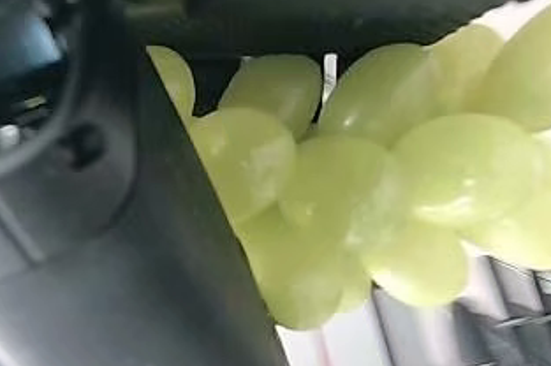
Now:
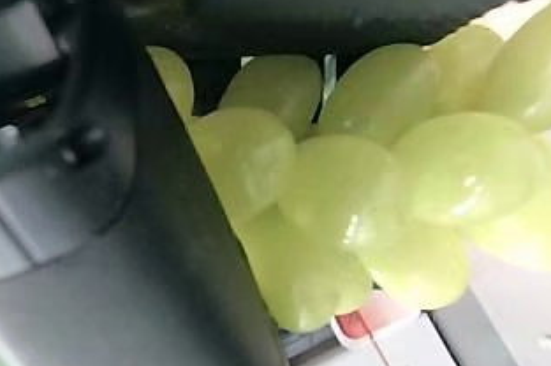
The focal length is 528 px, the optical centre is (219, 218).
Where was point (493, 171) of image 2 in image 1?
moved
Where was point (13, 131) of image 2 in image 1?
on the gripper
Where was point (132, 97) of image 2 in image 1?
on the gripper
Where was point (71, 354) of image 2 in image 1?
on the gripper
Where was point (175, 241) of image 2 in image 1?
on the gripper
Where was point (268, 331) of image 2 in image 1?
on the gripper
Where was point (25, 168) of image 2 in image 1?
on the gripper
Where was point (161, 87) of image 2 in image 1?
on the gripper
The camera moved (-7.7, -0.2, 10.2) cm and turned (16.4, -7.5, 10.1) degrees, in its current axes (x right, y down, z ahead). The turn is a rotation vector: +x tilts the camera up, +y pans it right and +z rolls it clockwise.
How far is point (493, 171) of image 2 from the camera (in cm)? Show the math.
Same point in image 1: it moved, so can't triangulate
Depth ≈ 9.2 cm
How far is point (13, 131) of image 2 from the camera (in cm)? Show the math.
Same point in image 1: it moves with the camera, so can't triangulate
Depth ≈ 5.5 cm
